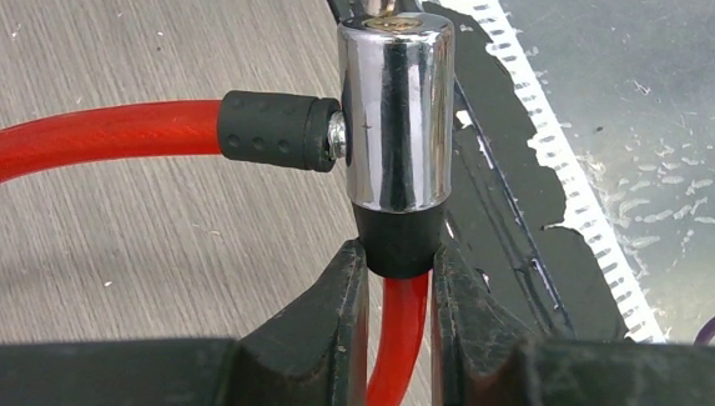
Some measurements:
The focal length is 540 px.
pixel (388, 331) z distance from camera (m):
0.145
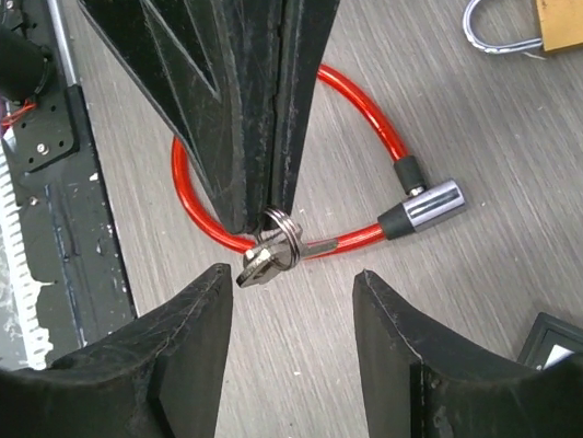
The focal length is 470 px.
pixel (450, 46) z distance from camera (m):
0.359
